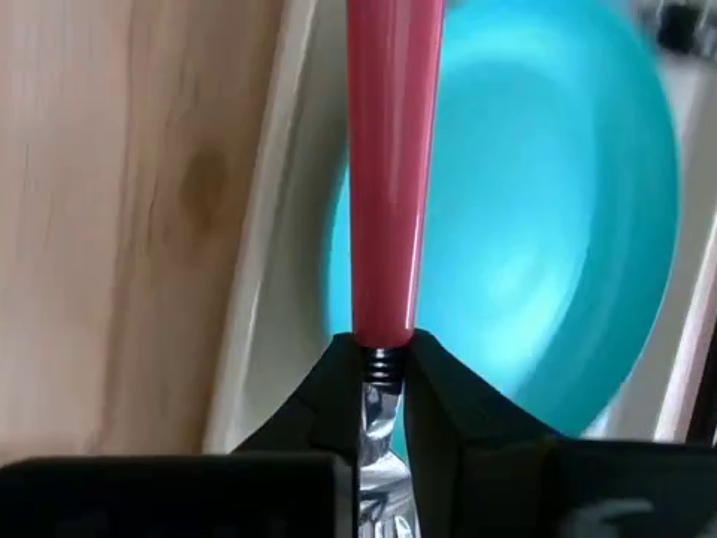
### depth from camera for the red-handled fork located at (395, 165)
Report lengths in m. Number only.
0.084

### From the camera's point of view, is pixel (551, 138) or pixel (275, 171) farther away?
pixel (551, 138)

### Compute the norm of the vector from the red-handled fork located at (395, 165) to pixel (78, 35). Report lengths in m. Number only.
0.130

